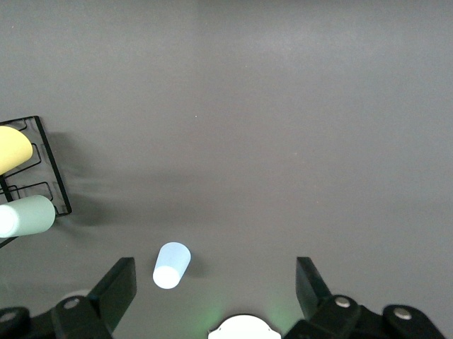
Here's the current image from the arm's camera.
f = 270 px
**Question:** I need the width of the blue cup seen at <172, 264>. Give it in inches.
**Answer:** Probably around 2.6 in.

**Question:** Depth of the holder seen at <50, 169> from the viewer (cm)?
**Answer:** About 60.5 cm from the camera.

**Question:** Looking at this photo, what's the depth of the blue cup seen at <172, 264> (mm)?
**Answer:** 581 mm from the camera.

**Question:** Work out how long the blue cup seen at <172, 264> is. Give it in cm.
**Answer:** close to 10.7 cm

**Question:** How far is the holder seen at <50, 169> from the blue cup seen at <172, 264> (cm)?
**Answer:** I get 34.4 cm.

